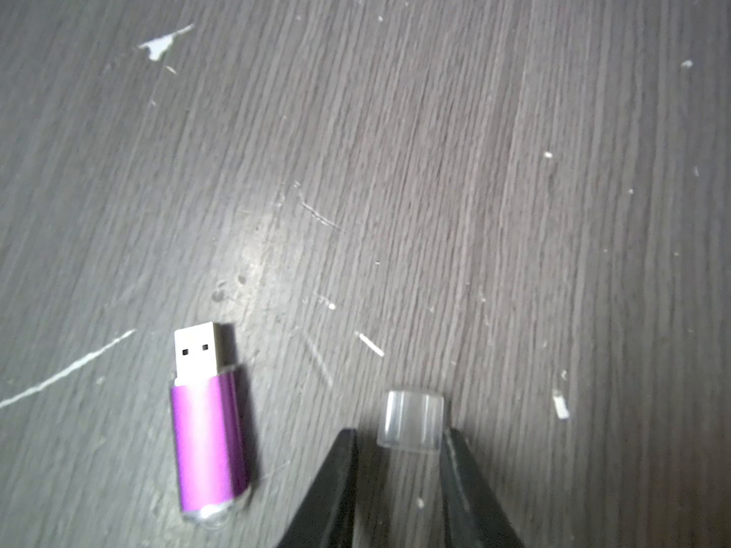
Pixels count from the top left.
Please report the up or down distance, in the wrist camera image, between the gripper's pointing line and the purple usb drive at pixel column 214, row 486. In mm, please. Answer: 6mm down.
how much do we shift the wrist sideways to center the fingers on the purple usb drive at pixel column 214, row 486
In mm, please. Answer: 52mm to the left.
